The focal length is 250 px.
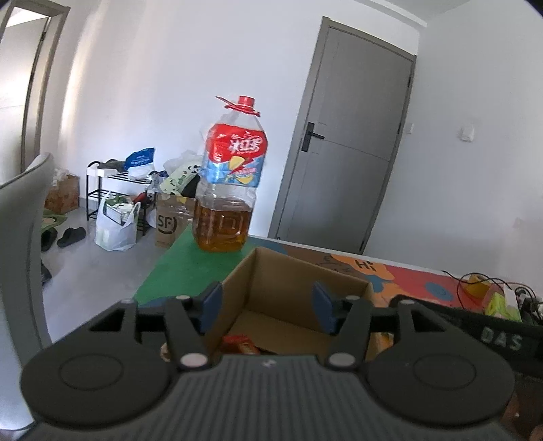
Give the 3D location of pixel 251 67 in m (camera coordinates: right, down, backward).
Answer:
(-0.125, -1.173, -1.601)

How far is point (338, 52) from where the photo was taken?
1554 mm

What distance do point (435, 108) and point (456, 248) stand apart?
98.0cm

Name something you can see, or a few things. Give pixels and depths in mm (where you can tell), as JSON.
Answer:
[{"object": "red snack packet", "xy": [239, 343], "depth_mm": 248}, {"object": "open cardboard box", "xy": [305, 282], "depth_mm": 311}, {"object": "grey chair", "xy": [20, 237]}]

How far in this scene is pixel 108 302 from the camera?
1.116 meters

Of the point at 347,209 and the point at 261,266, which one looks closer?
the point at 261,266

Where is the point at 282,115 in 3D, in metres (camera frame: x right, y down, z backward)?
(0.106, -0.820, -1.744)

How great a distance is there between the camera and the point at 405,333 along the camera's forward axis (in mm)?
67

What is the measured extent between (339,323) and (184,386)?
68 mm

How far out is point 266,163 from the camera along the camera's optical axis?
6.148 feet

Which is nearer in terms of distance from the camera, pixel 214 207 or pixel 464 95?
pixel 214 207

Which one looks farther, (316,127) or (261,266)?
(316,127)

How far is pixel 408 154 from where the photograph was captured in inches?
65.09

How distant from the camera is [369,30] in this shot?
146.3cm

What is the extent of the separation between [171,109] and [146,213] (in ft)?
2.767

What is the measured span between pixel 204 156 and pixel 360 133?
171.0 centimetres

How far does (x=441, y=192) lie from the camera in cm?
124.0

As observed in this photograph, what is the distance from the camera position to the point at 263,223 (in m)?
2.052
